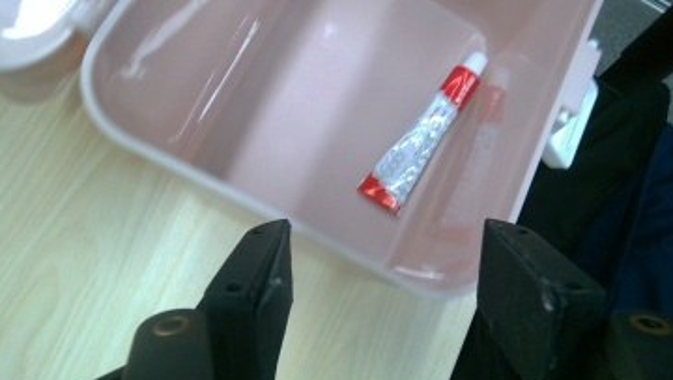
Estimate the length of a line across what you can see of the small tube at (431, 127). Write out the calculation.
Real span ~ 13.0 cm
Edge pixels: (375, 203), (485, 56)
Span in pixels = sqrt((485 - 375)**2 + (203 - 56)**2) = 184 px
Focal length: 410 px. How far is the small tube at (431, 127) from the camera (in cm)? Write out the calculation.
Distance = focal length * real span / span in pixels = 410 * 13.0 / 184 = 29.0 cm
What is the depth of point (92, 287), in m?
0.236
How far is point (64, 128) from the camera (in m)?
0.242
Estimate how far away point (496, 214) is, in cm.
17.2
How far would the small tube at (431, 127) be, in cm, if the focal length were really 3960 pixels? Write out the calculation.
Distance = focal length * real span / span in pixels = 3960 * 13.0 / 184 = 279.8 cm
